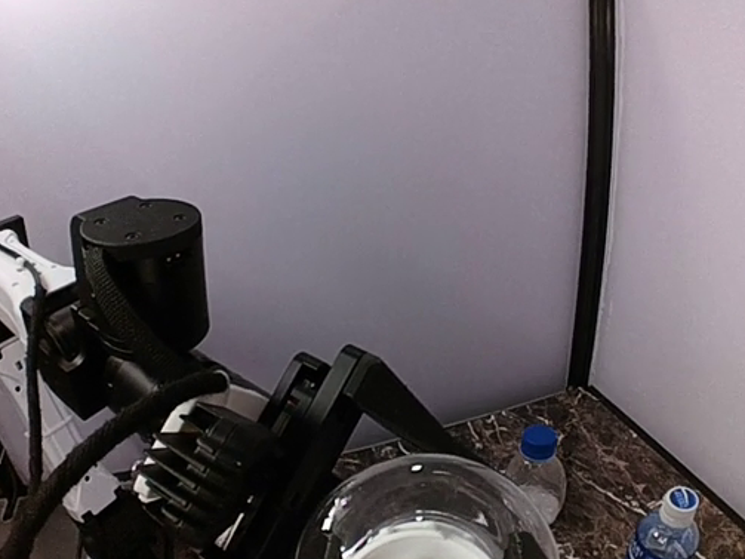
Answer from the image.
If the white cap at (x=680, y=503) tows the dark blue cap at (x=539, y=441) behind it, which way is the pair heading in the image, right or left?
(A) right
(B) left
(A)
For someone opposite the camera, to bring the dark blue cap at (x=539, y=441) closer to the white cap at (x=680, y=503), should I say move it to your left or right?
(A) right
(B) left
(B)
